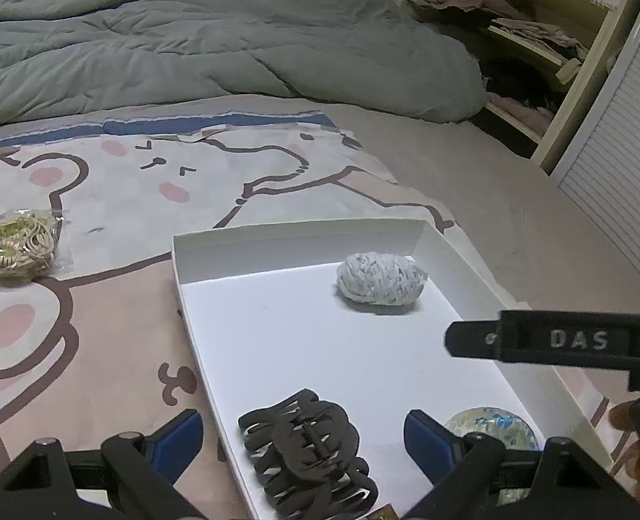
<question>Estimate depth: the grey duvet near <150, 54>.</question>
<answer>roughly 0.609 meters</answer>
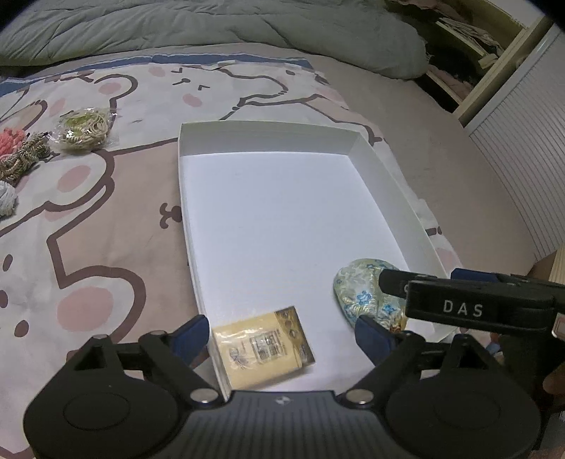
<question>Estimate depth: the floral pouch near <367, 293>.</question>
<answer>roughly 0.247 meters</answer>
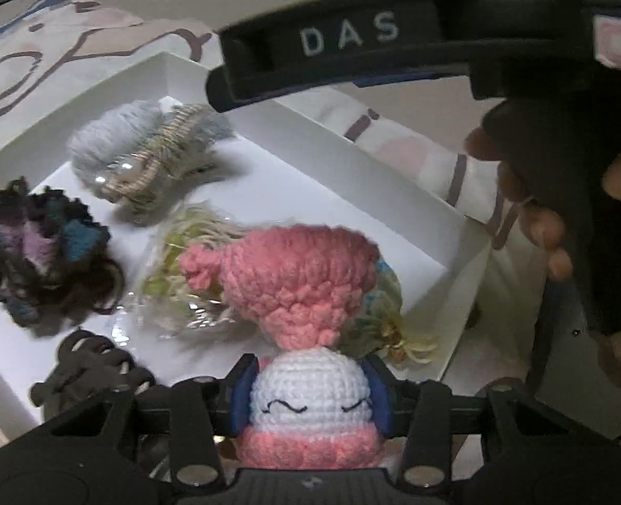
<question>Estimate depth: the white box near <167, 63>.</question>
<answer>roughly 0.298 meters</answer>
